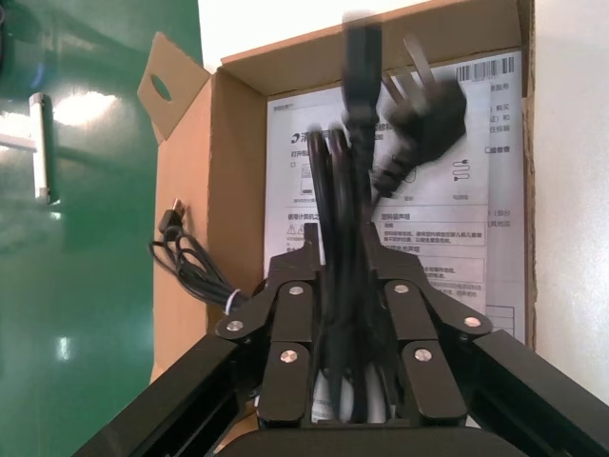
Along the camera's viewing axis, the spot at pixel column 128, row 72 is 64.9 inches out.
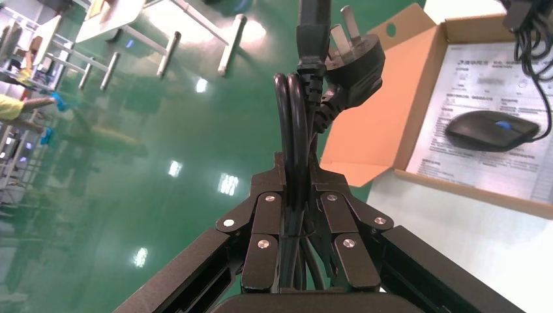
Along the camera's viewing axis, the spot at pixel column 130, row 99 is 107.1 inches out.
